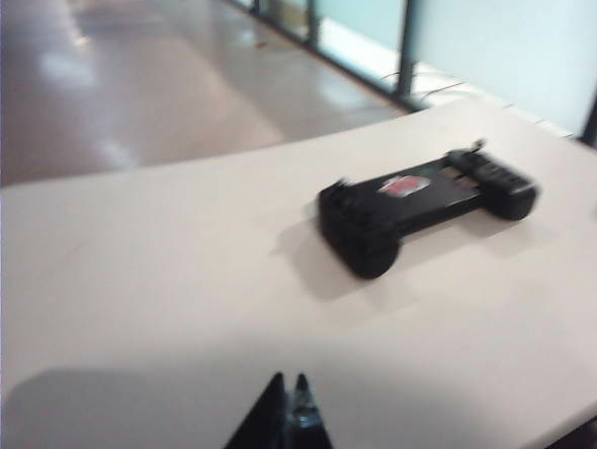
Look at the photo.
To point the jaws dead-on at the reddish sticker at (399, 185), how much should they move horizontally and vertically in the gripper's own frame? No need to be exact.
3 inches to the right, then 5 inches down
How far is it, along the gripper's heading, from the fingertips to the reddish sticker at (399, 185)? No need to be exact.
Roughly 15 inches
